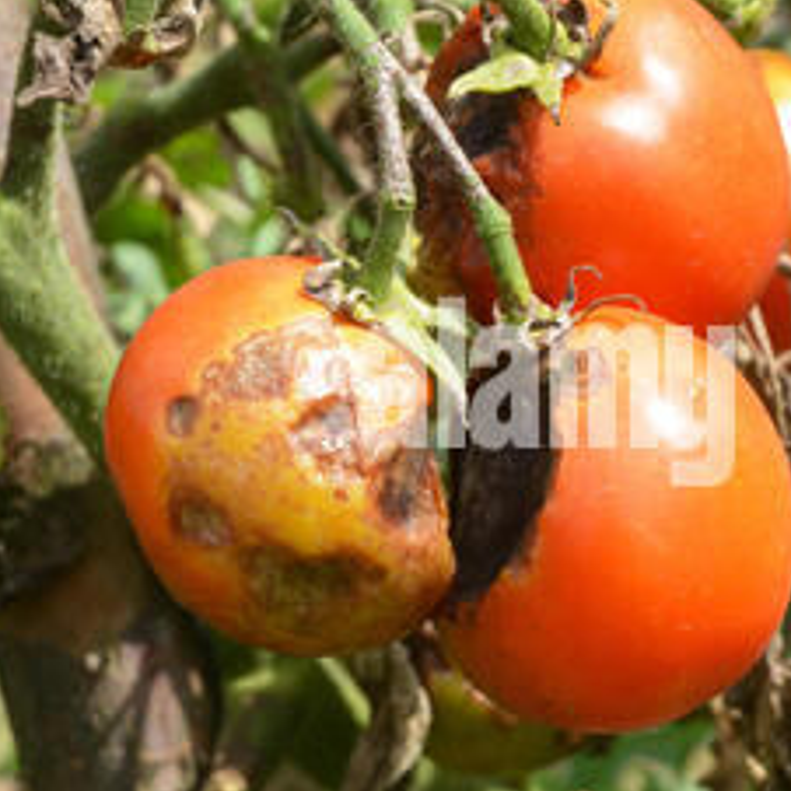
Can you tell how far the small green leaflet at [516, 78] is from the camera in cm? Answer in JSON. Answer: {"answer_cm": 52.8}
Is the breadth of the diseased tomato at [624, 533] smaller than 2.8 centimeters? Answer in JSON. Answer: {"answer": false}
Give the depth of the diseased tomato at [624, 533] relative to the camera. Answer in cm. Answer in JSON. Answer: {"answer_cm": 51.8}
